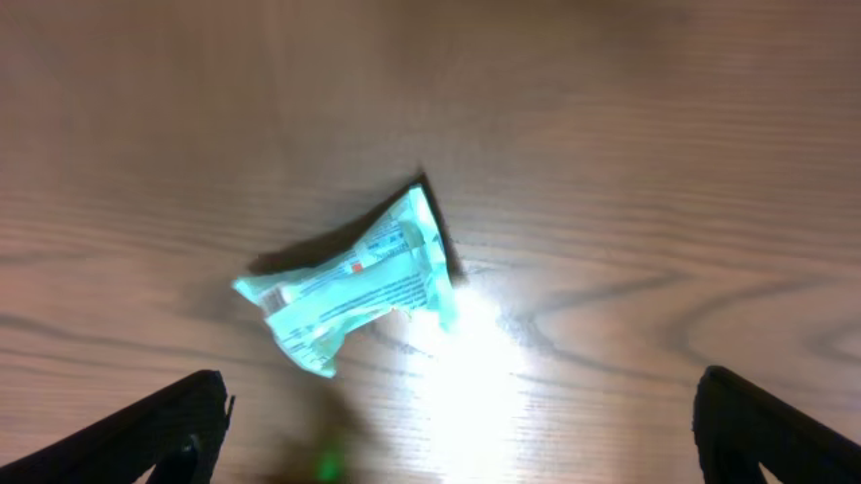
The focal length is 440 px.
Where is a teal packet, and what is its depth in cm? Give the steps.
Position in the image: (320, 300)
Endpoints: (276, 340), (446, 247)
Size in pixels = sqrt((446 - 276)^2 + (340 - 247)^2) = 194 px
Actual size: about 11.0 cm
Depth = focal length * actual size / size in pixels = 440 * 11.0 / 194 = 24.9 cm
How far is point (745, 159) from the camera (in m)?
0.248
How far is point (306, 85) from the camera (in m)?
0.244
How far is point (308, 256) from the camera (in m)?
0.274
